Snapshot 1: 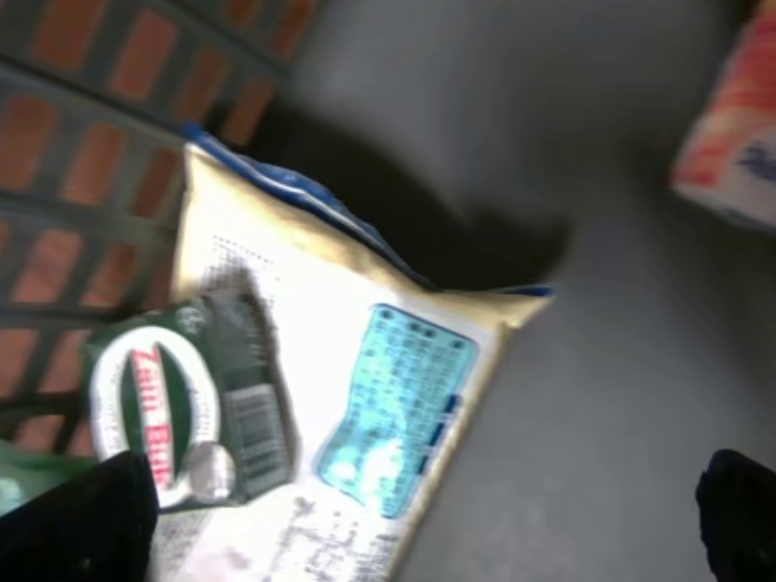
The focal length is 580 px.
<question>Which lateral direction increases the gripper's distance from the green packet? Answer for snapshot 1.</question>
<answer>Right</answer>
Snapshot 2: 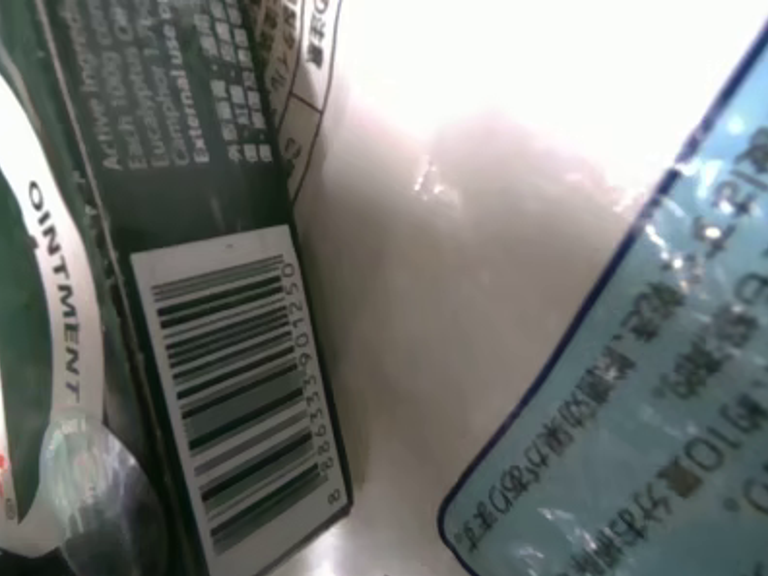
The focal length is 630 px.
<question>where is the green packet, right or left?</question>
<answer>Left</answer>
